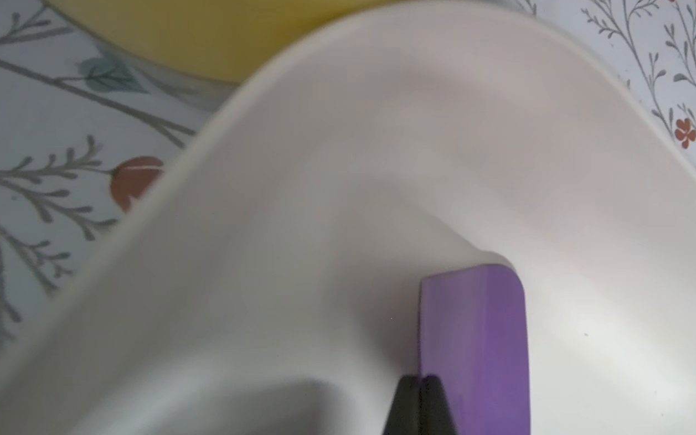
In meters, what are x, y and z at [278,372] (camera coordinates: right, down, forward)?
(-0.020, 0.044, 0.126)

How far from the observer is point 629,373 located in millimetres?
144

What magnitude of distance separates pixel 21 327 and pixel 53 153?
0.142 ft

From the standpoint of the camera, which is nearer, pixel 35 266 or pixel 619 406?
pixel 35 266

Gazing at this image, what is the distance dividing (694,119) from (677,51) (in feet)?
0.12

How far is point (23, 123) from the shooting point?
11.7 cm

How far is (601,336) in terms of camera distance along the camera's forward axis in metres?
0.14

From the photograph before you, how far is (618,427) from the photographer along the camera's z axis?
0.475 ft

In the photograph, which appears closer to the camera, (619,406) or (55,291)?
(55,291)

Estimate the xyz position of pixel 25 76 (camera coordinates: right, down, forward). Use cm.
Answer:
(-8.6, -3.7, 11.7)

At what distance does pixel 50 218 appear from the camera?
118mm

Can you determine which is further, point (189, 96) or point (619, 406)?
point (619, 406)

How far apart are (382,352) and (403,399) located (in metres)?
0.05

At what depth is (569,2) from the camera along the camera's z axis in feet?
0.49

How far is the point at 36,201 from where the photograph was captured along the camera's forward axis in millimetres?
118

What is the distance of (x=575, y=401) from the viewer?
5.59 inches

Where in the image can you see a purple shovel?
(478, 341)
